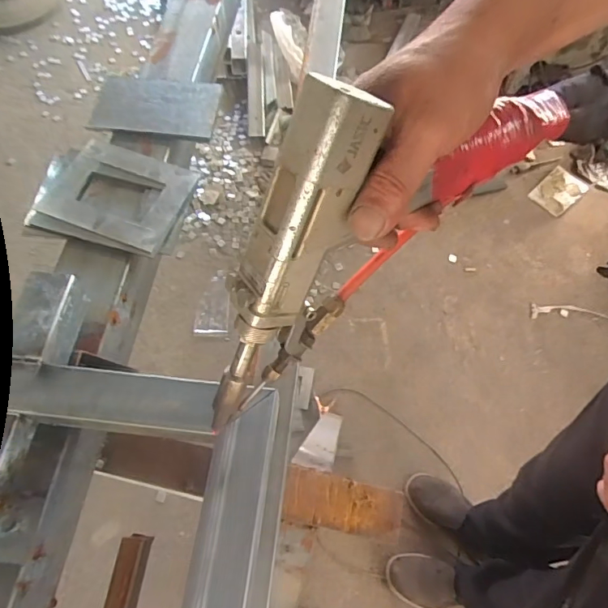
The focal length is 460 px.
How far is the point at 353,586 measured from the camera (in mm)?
1042

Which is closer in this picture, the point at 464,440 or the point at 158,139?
the point at 158,139

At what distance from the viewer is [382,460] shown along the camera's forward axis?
3.797ft

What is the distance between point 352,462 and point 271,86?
133.2cm

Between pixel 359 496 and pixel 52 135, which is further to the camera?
pixel 52 135

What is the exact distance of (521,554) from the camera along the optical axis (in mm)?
871

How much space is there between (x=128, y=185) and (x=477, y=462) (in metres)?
1.040

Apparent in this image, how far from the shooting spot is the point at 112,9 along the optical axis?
1.883 m

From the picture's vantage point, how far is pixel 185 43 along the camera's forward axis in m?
0.670

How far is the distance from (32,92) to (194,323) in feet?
3.744

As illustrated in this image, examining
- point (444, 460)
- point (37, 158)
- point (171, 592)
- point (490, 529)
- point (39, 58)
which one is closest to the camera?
point (490, 529)

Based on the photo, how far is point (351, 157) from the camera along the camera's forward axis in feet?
0.738

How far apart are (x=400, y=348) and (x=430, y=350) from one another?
8.6cm

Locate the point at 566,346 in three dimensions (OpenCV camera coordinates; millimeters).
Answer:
(746, 121, 1311)

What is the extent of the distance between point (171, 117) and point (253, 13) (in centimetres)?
164.0

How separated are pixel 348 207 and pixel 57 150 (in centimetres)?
164.5

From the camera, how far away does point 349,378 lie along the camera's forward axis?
123.5cm

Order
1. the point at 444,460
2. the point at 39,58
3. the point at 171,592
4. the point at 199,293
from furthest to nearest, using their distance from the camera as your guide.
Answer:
1. the point at 39,58
2. the point at 199,293
3. the point at 444,460
4. the point at 171,592

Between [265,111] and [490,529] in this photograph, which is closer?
[490,529]

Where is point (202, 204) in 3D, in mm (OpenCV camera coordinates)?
(-332, -324, 1504)

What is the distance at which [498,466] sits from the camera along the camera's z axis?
115.2 cm

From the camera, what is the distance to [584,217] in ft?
4.909

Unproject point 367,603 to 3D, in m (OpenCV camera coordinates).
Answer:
(0.142, 0.667, 1.026)
